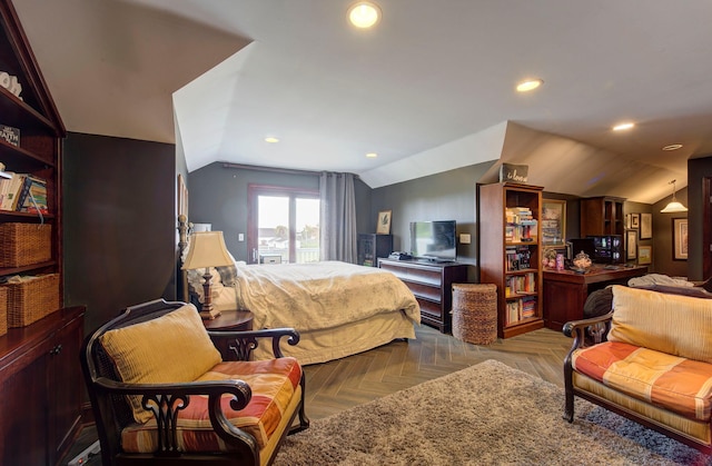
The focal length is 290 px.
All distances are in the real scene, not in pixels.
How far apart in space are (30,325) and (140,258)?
662 millimetres

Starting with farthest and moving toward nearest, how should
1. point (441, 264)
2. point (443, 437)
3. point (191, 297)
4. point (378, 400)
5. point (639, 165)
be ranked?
1. point (639, 165)
2. point (441, 264)
3. point (191, 297)
4. point (378, 400)
5. point (443, 437)

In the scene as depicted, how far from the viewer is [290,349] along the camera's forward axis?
2.76 metres

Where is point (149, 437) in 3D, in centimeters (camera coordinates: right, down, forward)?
(-86, 85, 121)

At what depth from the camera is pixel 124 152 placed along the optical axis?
2.07 metres

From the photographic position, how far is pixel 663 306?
6.21 ft

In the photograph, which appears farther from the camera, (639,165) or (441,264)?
(639,165)

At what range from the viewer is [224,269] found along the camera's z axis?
2604 mm

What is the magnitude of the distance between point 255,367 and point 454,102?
263 cm

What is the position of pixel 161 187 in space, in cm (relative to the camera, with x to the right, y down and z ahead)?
(-144, -34, 215)

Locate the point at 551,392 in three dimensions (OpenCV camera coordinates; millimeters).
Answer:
(1516, 1235, 2248)

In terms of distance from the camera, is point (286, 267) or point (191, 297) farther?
point (286, 267)

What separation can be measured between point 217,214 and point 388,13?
4.20m

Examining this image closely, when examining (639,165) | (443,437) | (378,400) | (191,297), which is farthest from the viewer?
(639,165)

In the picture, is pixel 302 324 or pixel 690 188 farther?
pixel 690 188

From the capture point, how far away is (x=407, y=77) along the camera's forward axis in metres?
2.19

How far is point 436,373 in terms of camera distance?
2.63m

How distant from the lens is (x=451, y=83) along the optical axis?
229 cm

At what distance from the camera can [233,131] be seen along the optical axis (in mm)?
3369

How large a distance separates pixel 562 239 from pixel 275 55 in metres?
5.28

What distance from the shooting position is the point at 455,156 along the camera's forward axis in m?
3.97

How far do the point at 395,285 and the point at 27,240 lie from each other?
9.24 feet

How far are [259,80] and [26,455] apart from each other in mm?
2479
